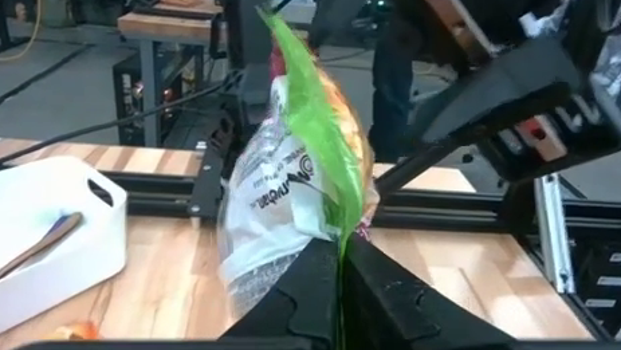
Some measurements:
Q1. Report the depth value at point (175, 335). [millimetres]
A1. 380 mm from the camera.

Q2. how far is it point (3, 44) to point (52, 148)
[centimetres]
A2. Best guess: 409.8 cm.

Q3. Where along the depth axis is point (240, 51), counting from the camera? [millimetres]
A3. Estimated at 457 mm.

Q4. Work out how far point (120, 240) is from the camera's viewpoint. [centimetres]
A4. 42.8 cm from the camera.

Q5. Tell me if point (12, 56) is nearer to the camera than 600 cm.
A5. yes

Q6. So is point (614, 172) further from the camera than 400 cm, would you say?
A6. no

